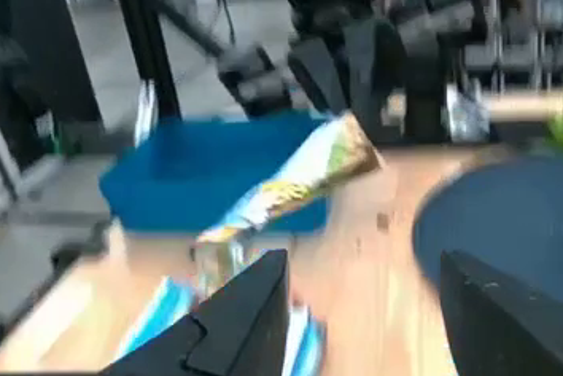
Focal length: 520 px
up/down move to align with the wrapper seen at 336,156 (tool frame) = Down by 27 mm.
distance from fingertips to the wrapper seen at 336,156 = 166 mm.
